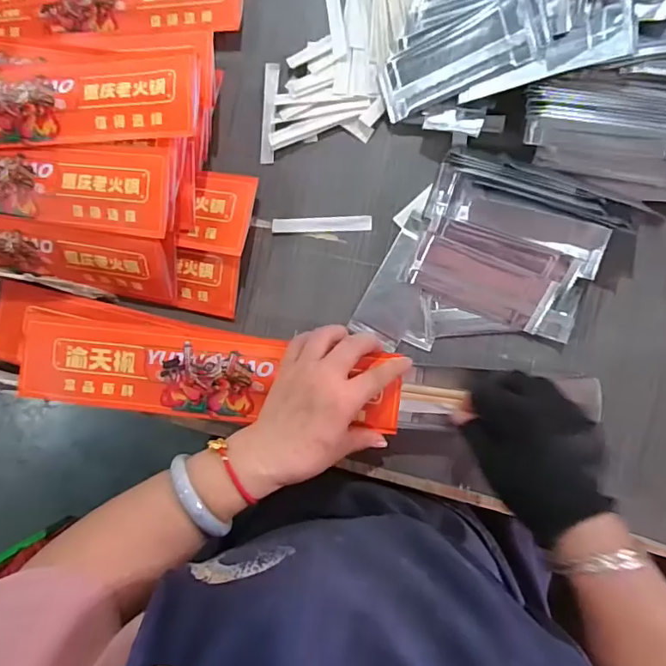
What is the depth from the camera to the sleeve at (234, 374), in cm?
43.8
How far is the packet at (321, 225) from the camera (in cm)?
46.7
